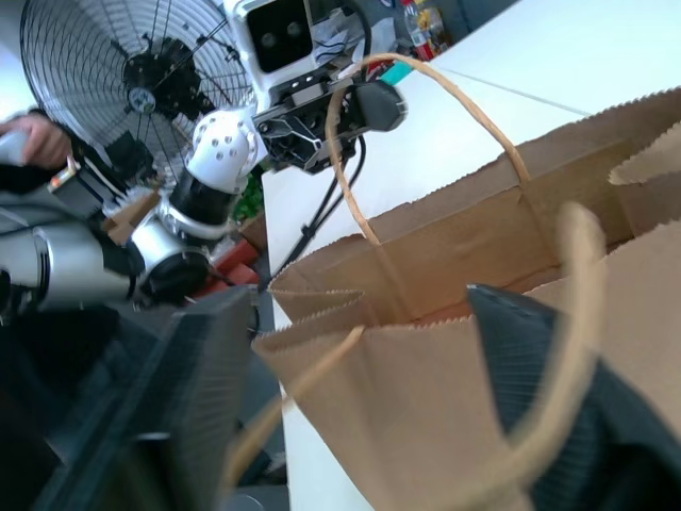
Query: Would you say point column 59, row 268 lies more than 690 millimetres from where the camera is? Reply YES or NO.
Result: NO
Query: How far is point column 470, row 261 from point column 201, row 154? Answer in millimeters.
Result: ~230 millimetres
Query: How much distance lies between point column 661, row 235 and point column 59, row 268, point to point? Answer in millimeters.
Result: ~378 millimetres
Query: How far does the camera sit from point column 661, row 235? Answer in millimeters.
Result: ~130 millimetres
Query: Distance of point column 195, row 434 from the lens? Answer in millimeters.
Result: ~66 millimetres
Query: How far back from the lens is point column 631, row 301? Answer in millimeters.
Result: ~113 millimetres
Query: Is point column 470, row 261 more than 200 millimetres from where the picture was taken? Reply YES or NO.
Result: YES
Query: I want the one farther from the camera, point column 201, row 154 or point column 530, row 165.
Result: point column 201, row 154
